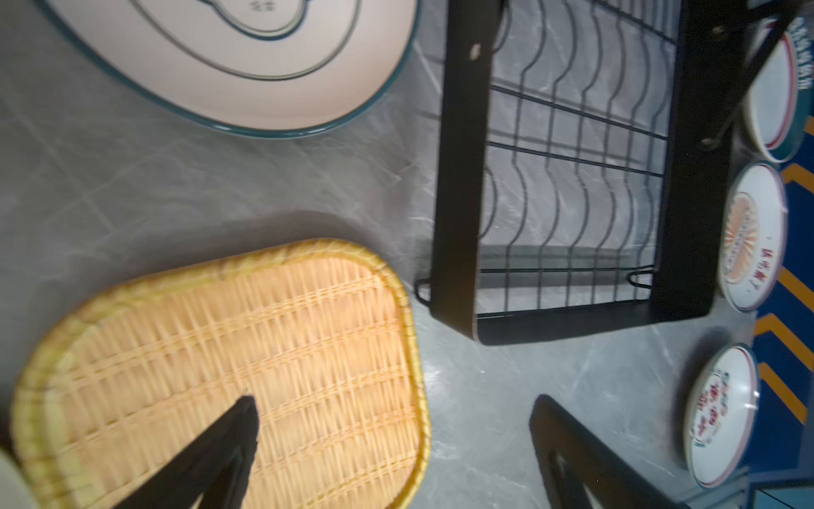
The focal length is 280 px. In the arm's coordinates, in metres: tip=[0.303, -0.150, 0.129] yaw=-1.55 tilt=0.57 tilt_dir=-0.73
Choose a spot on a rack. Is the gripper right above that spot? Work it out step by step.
Rack: pixel (595, 94)
Spot straight below the gripper: (335, 321)
Gap right in the picture ~ 0.257 m
Gap up in the picture ~ 0.181 m
Picture right, in the arm's axes = (cos(yaw), sin(yaw)) = (cos(-1.55), sin(-1.55)) = (0.021, -1.000)
Picture up, in the arm's axes = (-sin(yaw), cos(yaw)) = (1.000, 0.021)
Move = gap right * picture right + gap up * picture up = 0.257 * (0.021, -1.000) + 0.181 * (1.000, 0.021) = (0.186, -0.253) m
Target = tip + move = (0.303, -0.150) + (0.186, -0.253) = (0.489, -0.403) m
Distance to move = sqrt(0.186**2 + (-0.253)**2) = 0.314 m
Lined up (within 0.02 m)? 0.314 >= 0.02, so no
